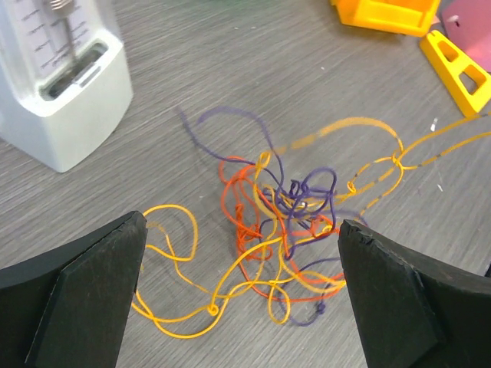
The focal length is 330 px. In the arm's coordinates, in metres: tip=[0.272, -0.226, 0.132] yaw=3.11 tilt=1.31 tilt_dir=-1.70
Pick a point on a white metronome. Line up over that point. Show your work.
White metronome: at (25, 57)
Where the gripper would land: (192, 270)
Offset right in the picture ≈ -0.113 m
Offset up in the picture ≈ 0.087 m
Picture right, in the arm's axes = (cos(yaw), sin(yaw)) = (cos(3.11), sin(3.11)) = (-1.000, 0.032)
Picture up, in the arm's axes = (-sin(yaw), cos(yaw)) = (-0.032, -1.000)
Move = offset right × picture right + offset up × picture up = -0.113 × (-1.000, 0.032) + 0.087 × (-0.032, -1.000) = (0.110, -0.091) m
Target = tip + move = (0.272, -0.226) + (0.110, -0.091) = (0.382, -0.317) m
Distance to move = √(0.110² + (-0.091)²) = 0.143 m
Already lined up (within 0.02 m)? 0.143 ≥ 0.02, so no
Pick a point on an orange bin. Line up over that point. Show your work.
Orange bin: at (403, 17)
Where the gripper would land: (192, 270)
Offset right in the picture ≈ 0.235 m
Offset up in the picture ≈ 0.315 m
Picture right, in the arm's axes = (cos(yaw), sin(yaw)) = (cos(3.11), sin(3.11)) = (-1.000, 0.032)
Picture up, in the arm's axes = (-sin(yaw), cos(yaw)) = (-0.032, -1.000)
Move = offset right × picture right + offset up × picture up = 0.235 × (-1.000, 0.032) + 0.315 × (-0.032, -1.000) = (-0.245, -0.307) m
Target = tip + move = (0.272, -0.226) + (-0.245, -0.307) = (0.027, -0.533) m
Distance to move = √((-0.245)² + (-0.307)²) = 0.393 m
Already lined up (within 0.02 m)? 0.393 ≥ 0.02, so no
